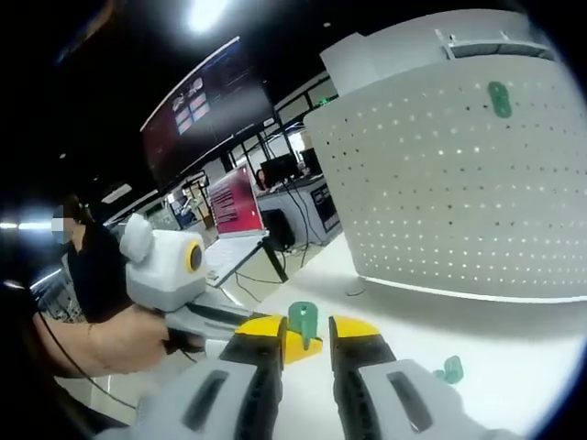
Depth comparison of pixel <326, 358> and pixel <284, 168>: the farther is pixel <284, 168>.
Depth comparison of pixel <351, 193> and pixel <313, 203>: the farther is pixel <313, 203>.
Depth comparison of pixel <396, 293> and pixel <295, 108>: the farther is pixel <295, 108>.
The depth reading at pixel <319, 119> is 30 cm.
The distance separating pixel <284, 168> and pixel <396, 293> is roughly 286 cm.
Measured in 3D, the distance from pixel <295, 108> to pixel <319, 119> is 421 cm.
